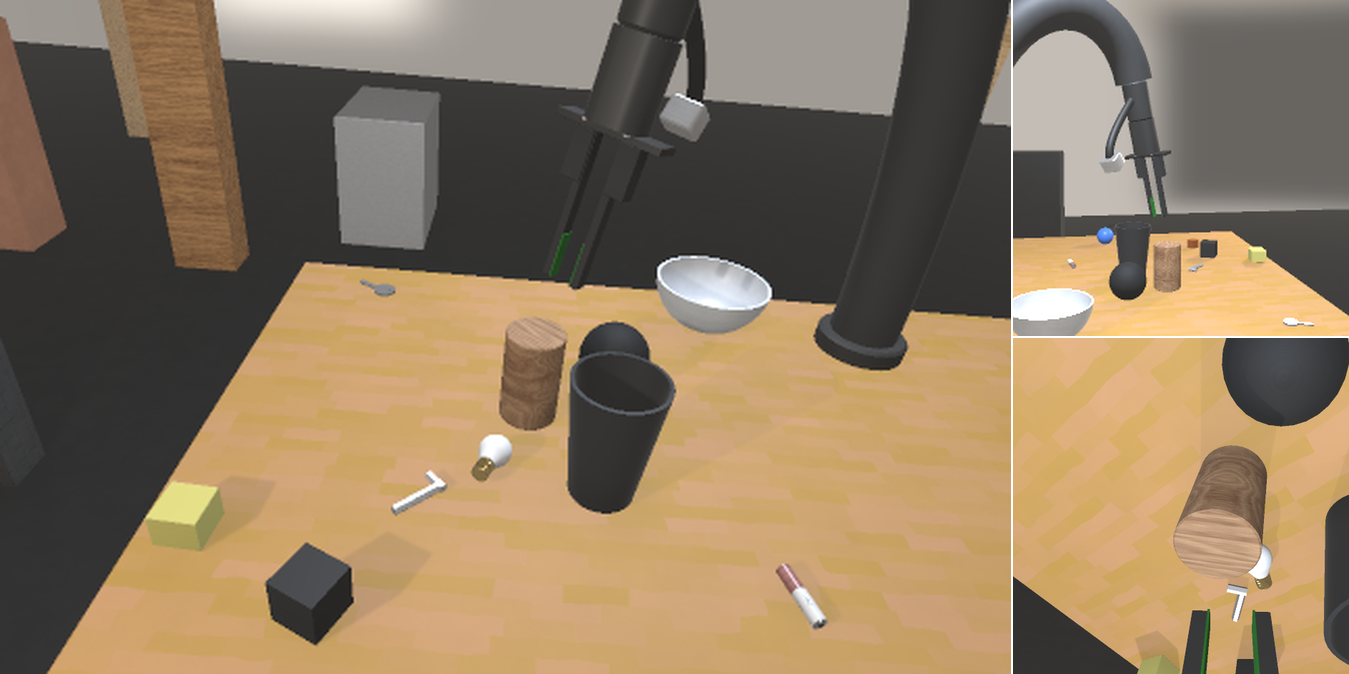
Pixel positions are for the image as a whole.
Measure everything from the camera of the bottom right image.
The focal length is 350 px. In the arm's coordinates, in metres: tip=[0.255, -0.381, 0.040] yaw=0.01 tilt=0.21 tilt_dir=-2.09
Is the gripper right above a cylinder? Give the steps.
Cylinder: at (1224, 515)
Going straight down, the gripper lands at: (1242, 541)
Offset right in the picture ≈ -0.010 m
Offset up in the picture ≈ 0.017 m
Picture right, in the arm's axes = (cos(yaw), sin(yaw)) = (cos(0.01), sin(0.01)) = (1.000, 0.010)
Picture up, in the arm's axes = (-sin(yaw), cos(yaw)) = (-0.010, 1.000)
Move = offset right · picture right + offset up · picture up = -0.010 · (1.000, 0.010) + 0.017 · (-0.010, 1.000) = (-0.010, 0.017) m
Goal = tip + move = (0.255, -0.381) + (-0.010, 0.017) = (0.245, -0.364) m
Length of the move = √((-0.010)² + 0.017²) = 0.01972 m
Lined up (within 0.02 m)? 0.01972 < 0.02, so yes
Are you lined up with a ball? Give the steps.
Ball: at (1285, 376)
Going straight down, the gripper lands at: (1242, 541)
Offset right in the picture ≈ 0.016 m
Offset up in the picture ≈ 0.083 m
Picture right, in the arm's axes = (cos(yaw), sin(yaw)) = (cos(0.01), sin(0.01)) = (1.000, 0.010)
Picture up, in the arm's axes = (-sin(yaw), cos(yaw)) = (-0.010, 1.000)
Move = offset right · picture right + offset up · picture up = 0.016 · (1.000, 0.010) + 0.083 · (-0.010, 1.000) = (0.015, 0.083) m
Goal = tip + move = (0.255, -0.381) + (0.015, 0.083) = (0.270, -0.298) m
Length of the move = √(0.015² + 0.083²) = 0.084 m
Lined up (within 0.02 m)? 0.084 ≥ 0.02, so no
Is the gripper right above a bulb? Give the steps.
Bulb: at (1263, 570)
Going straight down, the gripper lands at: (1242, 541)
Offset right in the picture ≈ 0.014 m
Offset up in the picture ≈ -0.076 m
Picture right, in the arm's axes = (cos(yaw), sin(yaw)) = (cos(0.01), sin(0.01)) = (1.000, 0.010)
Picture up, in the arm's axes = (-sin(yaw), cos(yaw)) = (-0.010, 1.000)
Move = offset right · picture right + offset up · picture up = 0.014 · (1.000, 0.010) + (-0.076) · (-0.010, 1.000) = (0.015, -0.076) m
Goal = tip + move = (0.255, -0.381) + (0.015, -0.076) = (0.270, -0.457) m
Length of the move = √(0.015² + (-0.076)²) = 0.077 m
Lined up (within 0.02 m)? 0.077 ≥ 0.02, so no
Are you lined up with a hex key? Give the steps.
Hex key: at (1239, 600)
Going straight down, the gripper lands at: (1242, 541)
Offset right in the picture ≈ -0.006 m
Offset up in the picture ≈ -0.135 m
Picture right, in the arm's axes = (cos(yaw), sin(yaw)) = (cos(0.01), sin(0.01)) = (1.000, 0.010)
Picture up, in the arm's axes = (-sin(yaw), cos(yaw)) = (-0.010, 1.000)
Move = offset right · picture right + offset up · picture up = -0.006 · (1.000, 0.010) + (-0.135) · (-0.010, 1.000) = (-0.005, -0.135) m
Goal = tip + move = (0.255, -0.381) + (-0.005, -0.135) = (0.250, -0.516) m
Length of the move = √((-0.005)² + (-0.135)²) = 0.135 m
Lined up (within 0.02 m)? 0.135 ≥ 0.02, so no
